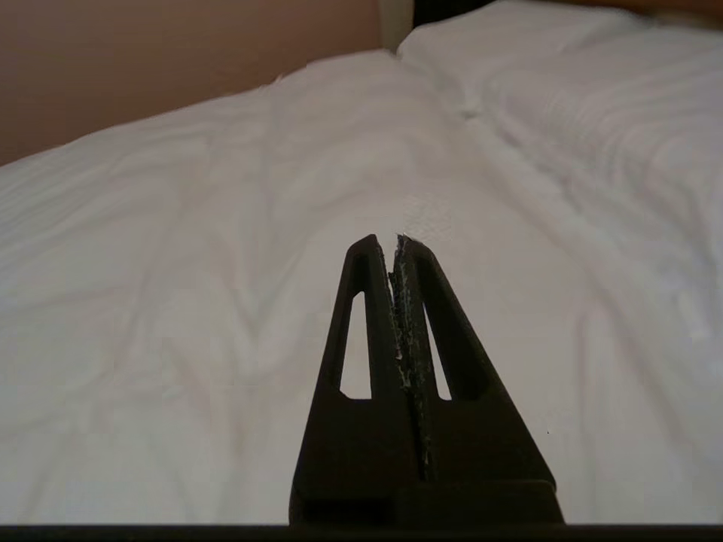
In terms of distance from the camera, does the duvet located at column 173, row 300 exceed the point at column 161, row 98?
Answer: No.
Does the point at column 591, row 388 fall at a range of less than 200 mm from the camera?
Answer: No.
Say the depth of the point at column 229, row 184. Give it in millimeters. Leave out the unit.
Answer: 951
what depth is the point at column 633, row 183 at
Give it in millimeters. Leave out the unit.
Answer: 565
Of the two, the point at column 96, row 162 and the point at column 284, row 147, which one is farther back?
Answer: point at column 96, row 162
